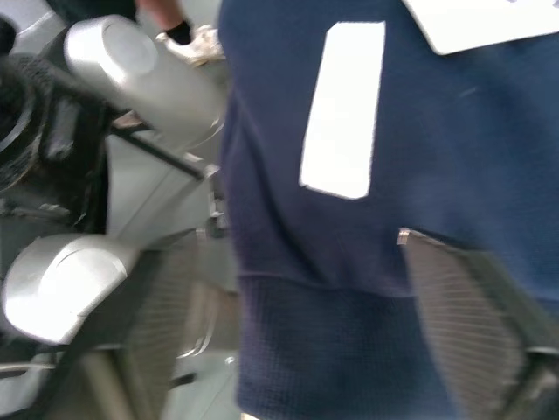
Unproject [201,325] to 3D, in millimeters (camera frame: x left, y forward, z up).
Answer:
(75, 352, -119)

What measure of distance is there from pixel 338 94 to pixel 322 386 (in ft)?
0.343

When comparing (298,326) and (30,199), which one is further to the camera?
(30,199)

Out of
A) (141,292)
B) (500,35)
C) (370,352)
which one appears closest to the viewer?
(141,292)

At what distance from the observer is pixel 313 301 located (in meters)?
0.116

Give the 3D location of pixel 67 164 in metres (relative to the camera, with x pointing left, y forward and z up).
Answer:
(0.164, 0.271, 0.035)

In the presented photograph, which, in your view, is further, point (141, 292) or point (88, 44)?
point (88, 44)

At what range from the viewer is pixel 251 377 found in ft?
0.353

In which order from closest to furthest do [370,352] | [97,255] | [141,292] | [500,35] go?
1. [141,292]
2. [370,352]
3. [500,35]
4. [97,255]

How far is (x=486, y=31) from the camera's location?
147mm

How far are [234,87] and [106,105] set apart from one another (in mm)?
242

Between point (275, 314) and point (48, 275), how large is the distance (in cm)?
20.8

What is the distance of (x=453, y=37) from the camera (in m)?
0.149

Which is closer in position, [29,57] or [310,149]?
[310,149]

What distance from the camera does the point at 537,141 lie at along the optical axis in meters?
0.131

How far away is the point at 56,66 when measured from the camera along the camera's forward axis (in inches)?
12.23

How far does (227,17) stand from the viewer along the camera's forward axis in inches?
6.58

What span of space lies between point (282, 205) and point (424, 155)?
53mm

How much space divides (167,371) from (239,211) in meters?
0.066

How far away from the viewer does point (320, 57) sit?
0.479ft

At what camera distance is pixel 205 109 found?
0.411m

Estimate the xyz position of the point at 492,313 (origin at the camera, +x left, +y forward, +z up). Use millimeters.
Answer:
(-41, 65, -20)

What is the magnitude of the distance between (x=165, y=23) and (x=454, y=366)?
1.091 m
